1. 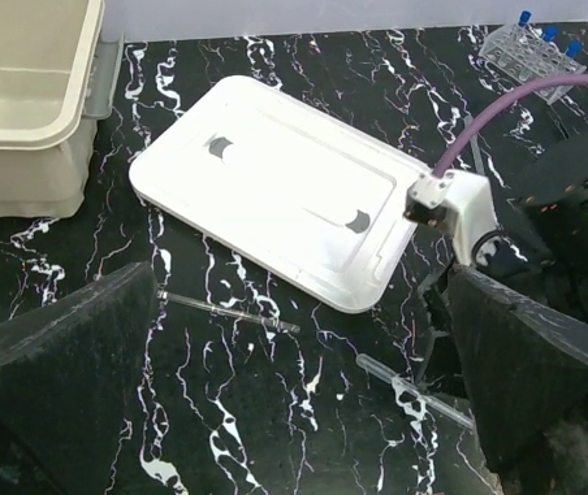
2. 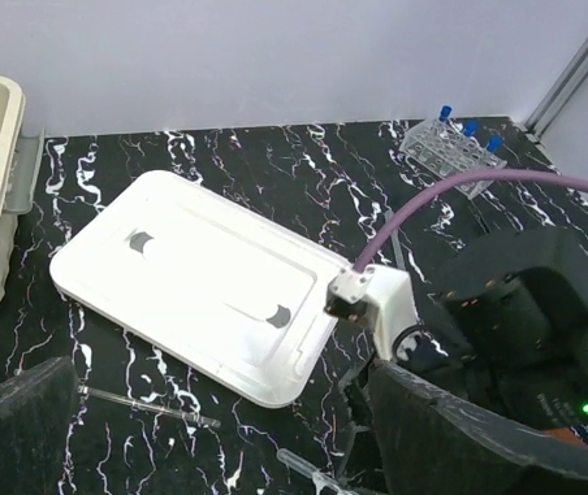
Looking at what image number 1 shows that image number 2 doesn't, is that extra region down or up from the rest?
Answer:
Down
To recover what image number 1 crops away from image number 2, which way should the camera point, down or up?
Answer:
Up
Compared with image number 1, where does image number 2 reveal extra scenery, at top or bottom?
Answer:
Top
